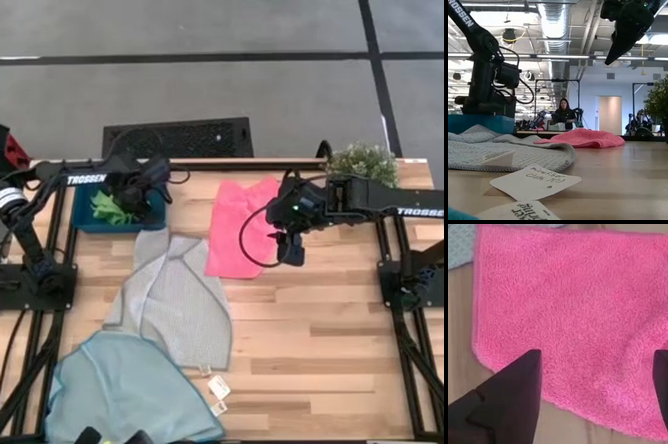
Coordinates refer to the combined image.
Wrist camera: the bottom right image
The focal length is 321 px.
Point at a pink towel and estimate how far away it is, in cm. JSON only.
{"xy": [616, 324], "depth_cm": 30.9}
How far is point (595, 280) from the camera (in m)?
0.321
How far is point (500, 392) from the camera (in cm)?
7.3
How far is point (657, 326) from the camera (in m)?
0.289
